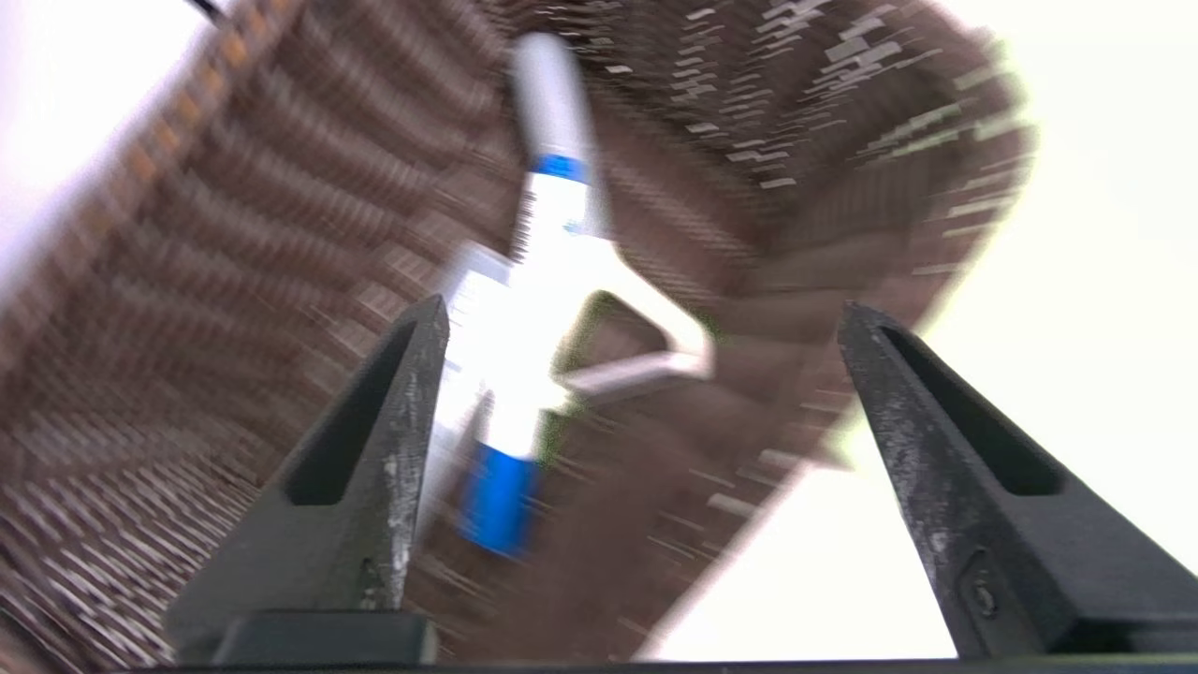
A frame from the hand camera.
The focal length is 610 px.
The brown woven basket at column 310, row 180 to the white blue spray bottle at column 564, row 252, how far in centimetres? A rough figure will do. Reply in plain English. It comes to 9 cm.
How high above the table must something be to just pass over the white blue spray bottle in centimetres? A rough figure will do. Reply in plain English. It reaches 4 cm.
